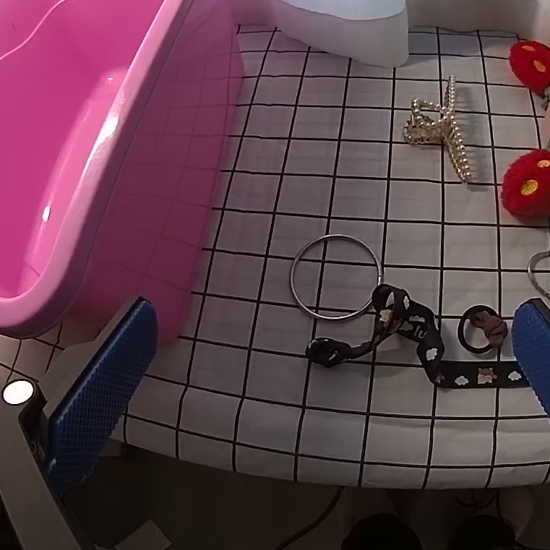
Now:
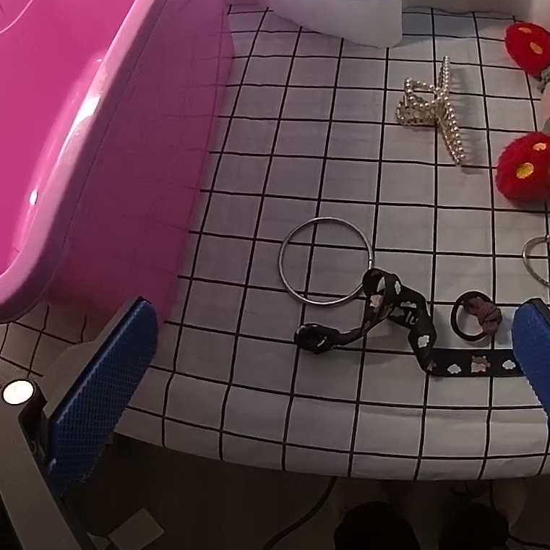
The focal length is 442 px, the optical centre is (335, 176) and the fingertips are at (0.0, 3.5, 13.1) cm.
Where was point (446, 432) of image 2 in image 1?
[453, 441]
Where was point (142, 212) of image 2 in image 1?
[157, 231]
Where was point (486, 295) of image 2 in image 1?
[492, 309]
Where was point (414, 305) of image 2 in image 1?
[422, 319]
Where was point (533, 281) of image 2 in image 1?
[537, 295]
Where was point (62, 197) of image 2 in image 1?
[85, 217]
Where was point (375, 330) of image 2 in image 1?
[384, 344]
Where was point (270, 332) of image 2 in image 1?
[282, 346]
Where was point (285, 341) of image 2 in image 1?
[297, 355]
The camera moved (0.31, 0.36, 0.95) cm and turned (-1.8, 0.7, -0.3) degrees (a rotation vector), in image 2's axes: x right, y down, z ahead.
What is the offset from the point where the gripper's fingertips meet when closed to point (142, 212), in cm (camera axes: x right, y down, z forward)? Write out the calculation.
Match in image 1: (157, 231)
Lens distortion: too large to triangulate
Depth by eye: about 26.0 cm
Right of the camera: about -12.2 cm
Down from the camera: about 2.3 cm
From the fingertips = (right, down, depth) - fingertips = (-12.2, 2.3, 26.0) - (0.0, 3.5, 13.1) = (-12.2, -1.2, 12.9) cm
Between the fingers? no
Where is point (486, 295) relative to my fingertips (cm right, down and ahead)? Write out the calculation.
Match in image 1: (492, 309)
Lens distortion: too large to triangulate
Depth by eye: about 29.8 cm
Right of the camera: about 10.9 cm
Down from the camera: about 8.6 cm
From the fingertips = (right, down, depth) - fingertips = (10.9, 8.6, 29.8) - (0.0, 3.5, 13.1) = (10.9, 5.1, 16.7) cm
Between the fingers? no
